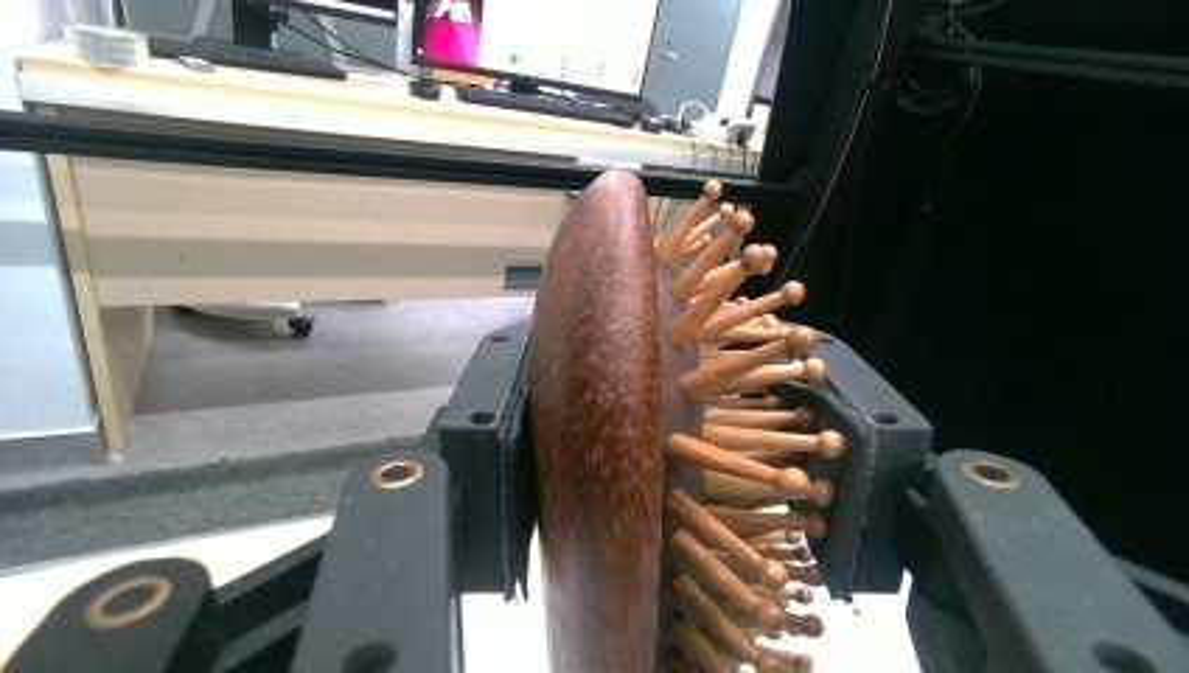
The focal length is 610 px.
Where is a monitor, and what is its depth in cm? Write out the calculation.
Pixel: (570, 46)
Endpoints: (410, 50), (649, 50)
Size in pixels = 649 - 410 = 239 px
True size ≈ 61.2 cm
Distance = focal length · true size / size in pixels = 610 · 61.2 / 239 = 156.2 cm
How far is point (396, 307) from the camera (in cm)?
200.8
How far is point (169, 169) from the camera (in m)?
1.050
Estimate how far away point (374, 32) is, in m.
1.510
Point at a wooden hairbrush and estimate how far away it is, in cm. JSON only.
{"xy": [682, 506], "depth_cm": 8.7}
